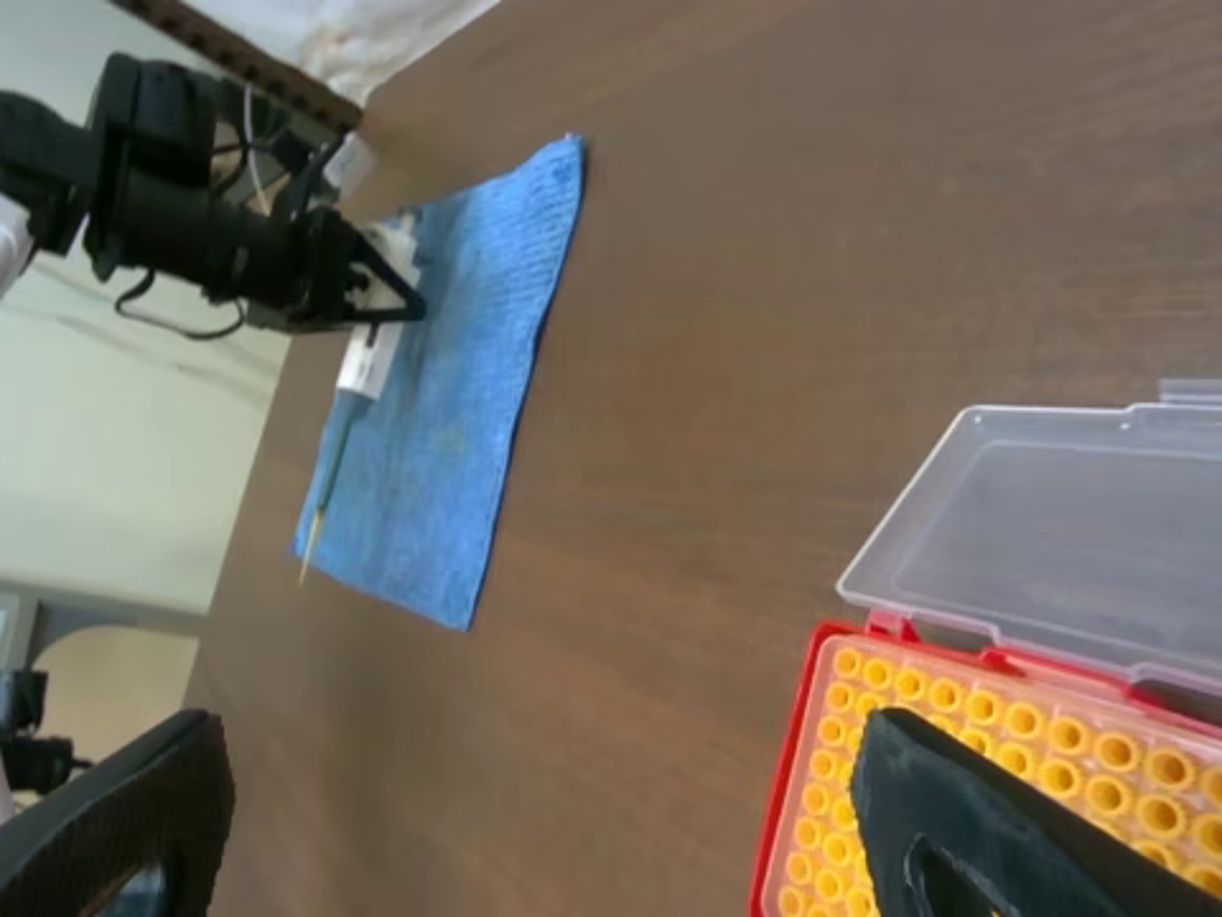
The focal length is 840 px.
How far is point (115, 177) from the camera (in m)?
0.493
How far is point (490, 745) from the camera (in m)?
0.434
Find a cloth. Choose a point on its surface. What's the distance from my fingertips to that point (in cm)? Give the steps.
Where the fingertips would meet: pixel (540, 720), depth ≈ 9.9 cm
Cloth: pixel (406, 538), depth ≈ 56.4 cm
Forward = object depth - fingertip depth = 56.4 - 9.9 = 46.5 cm
Right of the fingertips ≈ -8.9 cm
Down from the fingertips ≈ 2.0 cm
Straight-line distance = sqrt(forward^2 + right^2 + down^2) = sqrt(46.5^2 + (-8.9)^2 + 2.0^2) = 47.4 cm
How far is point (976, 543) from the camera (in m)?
0.261
